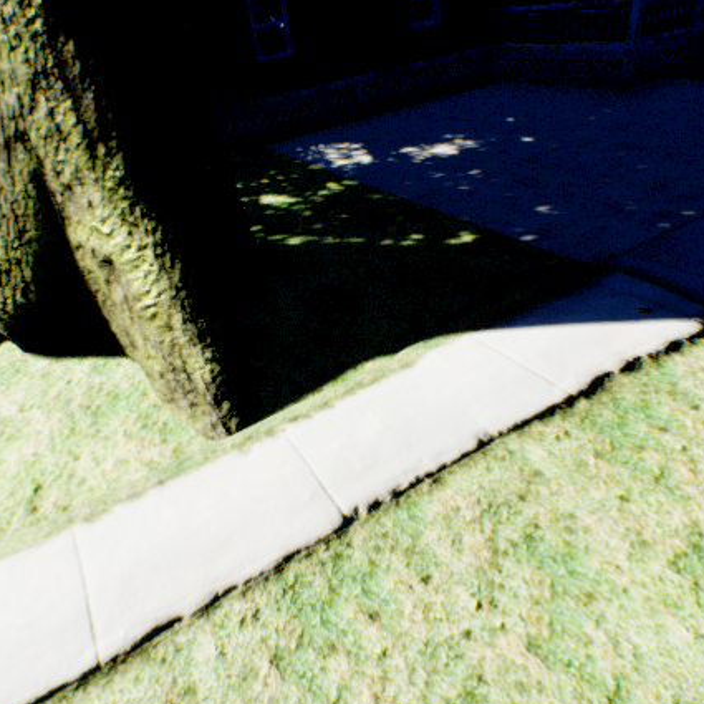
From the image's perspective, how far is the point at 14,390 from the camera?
5763 millimetres

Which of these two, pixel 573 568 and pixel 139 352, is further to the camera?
pixel 139 352

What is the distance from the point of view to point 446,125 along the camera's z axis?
43.8 ft

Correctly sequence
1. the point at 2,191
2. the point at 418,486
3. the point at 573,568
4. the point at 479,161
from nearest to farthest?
1. the point at 573,568
2. the point at 418,486
3. the point at 2,191
4. the point at 479,161

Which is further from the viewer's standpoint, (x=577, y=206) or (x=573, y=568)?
(x=577, y=206)

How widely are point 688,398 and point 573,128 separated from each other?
9.14m

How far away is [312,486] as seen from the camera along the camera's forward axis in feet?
13.5

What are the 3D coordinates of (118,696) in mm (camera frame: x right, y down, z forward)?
(-1330, 1937, 3005)

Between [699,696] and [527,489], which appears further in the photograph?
[527,489]

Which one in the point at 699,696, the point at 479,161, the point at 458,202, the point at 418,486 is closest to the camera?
the point at 699,696

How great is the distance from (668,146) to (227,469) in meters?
9.98

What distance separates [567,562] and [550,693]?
2.58ft

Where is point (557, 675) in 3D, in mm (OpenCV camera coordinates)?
(1059, 1678, 2940)

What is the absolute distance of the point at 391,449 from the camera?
4352mm

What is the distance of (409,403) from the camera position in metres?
4.78

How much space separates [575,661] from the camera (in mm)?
2985

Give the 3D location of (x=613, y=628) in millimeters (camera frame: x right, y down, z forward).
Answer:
(1426, 1512, 3107)

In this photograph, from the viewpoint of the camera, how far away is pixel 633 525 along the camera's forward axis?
3.61 m

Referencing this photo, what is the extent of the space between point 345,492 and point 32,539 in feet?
7.88

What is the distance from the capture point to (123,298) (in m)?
5.07

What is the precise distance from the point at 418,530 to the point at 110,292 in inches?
149

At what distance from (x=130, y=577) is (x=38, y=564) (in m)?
0.76

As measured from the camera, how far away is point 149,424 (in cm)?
505
